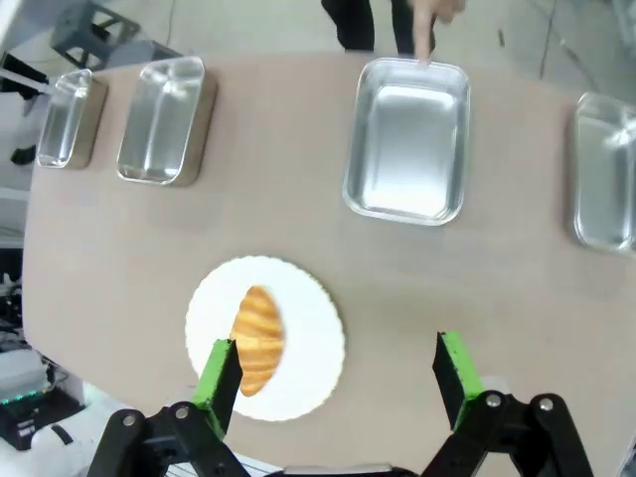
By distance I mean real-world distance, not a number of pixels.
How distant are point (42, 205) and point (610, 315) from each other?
39.41 inches

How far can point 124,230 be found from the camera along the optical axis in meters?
0.522

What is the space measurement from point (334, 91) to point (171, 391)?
0.501 m

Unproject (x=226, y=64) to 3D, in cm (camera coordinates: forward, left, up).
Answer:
(48.4, 14.0, 27.6)

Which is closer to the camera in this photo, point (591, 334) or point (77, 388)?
point (591, 334)

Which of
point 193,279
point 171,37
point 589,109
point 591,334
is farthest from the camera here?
point 171,37

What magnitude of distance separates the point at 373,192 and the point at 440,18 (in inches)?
9.38

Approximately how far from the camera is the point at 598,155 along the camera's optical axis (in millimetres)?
357

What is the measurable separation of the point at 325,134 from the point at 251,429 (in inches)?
16.59

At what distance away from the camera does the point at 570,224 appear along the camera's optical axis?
0.348 m

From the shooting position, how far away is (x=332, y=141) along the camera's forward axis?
0.443m

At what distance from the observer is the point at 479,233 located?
39.8cm

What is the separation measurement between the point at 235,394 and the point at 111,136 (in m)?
0.578

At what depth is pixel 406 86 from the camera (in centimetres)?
41.0

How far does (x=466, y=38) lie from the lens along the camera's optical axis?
1.232m

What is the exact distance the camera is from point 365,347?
1.405 feet

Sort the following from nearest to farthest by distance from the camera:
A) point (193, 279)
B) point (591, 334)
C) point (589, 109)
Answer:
point (589, 109), point (591, 334), point (193, 279)

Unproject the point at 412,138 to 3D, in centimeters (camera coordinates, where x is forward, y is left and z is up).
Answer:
(41.9, -11.6, 13.2)

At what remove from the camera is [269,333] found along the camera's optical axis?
1.391 ft

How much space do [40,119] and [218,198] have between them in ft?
7.548

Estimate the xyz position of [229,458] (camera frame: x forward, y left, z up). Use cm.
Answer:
(8.3, 2.4, -5.7)

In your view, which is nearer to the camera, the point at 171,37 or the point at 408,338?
the point at 408,338
